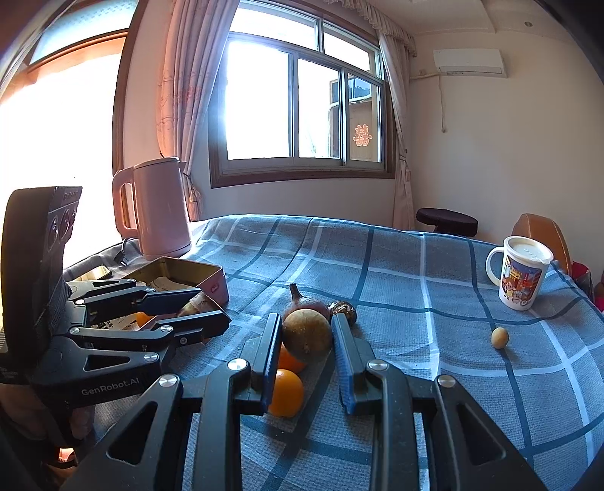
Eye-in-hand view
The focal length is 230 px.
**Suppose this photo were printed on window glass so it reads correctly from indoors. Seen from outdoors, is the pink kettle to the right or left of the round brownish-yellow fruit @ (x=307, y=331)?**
Right

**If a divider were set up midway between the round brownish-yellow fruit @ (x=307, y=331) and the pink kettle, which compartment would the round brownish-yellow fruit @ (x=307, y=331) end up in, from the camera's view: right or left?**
Right

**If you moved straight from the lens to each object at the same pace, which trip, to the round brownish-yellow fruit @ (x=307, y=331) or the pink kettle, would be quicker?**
The round brownish-yellow fruit

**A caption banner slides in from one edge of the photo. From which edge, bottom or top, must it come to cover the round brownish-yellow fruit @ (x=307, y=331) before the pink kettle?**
Bottom

